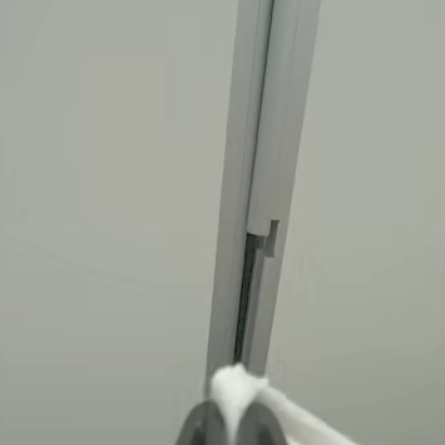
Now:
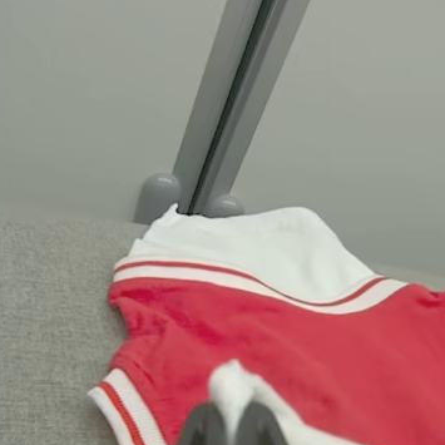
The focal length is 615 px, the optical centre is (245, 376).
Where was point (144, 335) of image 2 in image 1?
out of view
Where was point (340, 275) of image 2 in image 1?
out of view
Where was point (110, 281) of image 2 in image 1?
out of view
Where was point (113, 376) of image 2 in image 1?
out of view
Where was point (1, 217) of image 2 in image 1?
out of view
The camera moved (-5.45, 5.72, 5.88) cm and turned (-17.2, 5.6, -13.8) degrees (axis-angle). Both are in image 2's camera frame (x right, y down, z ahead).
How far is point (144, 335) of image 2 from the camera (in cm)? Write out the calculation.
Same point in image 1: out of view, so can't triangulate
Depth ≈ 22.2 cm
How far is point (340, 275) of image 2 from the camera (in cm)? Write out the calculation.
Same point in image 1: out of view, so can't triangulate
Depth ≈ 30.5 cm
